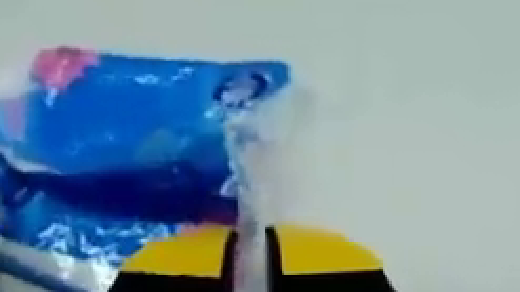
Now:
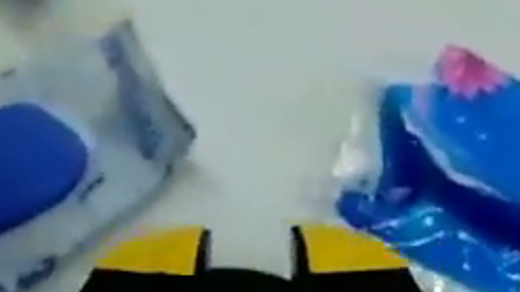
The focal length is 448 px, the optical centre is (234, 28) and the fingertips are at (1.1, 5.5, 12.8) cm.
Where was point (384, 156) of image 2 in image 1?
out of view
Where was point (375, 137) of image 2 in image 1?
out of view
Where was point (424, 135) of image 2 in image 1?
out of view
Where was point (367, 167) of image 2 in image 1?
out of view
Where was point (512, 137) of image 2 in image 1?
[102, 111]
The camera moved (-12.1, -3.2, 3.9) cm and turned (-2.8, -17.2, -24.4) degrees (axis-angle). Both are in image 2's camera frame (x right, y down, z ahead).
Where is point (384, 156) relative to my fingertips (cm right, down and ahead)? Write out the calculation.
Match in image 1: out of view, so can't triangulate
Depth: about 15.5 cm
Right of the camera: about 5.5 cm
Down from the camera: about 4.8 cm
From the fingertips = (right, down, depth) - fingertips = (5.5, 4.8, 15.5) - (1.1, 5.5, 12.8) = (4.4, -0.7, 2.7) cm
If I closed now, would that point be between the fingertips? no
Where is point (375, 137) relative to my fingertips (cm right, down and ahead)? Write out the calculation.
Match in image 1: out of view, so can't triangulate
Depth: about 15.7 cm
Right of the camera: about 5.2 cm
Down from the camera: about 4.1 cm
From the fingertips = (right, down, depth) - fingertips = (5.2, 4.1, 15.7) - (1.1, 5.5, 12.8) = (4.1, -1.4, 2.9) cm
If I closed now, would that point be between the fingertips? no
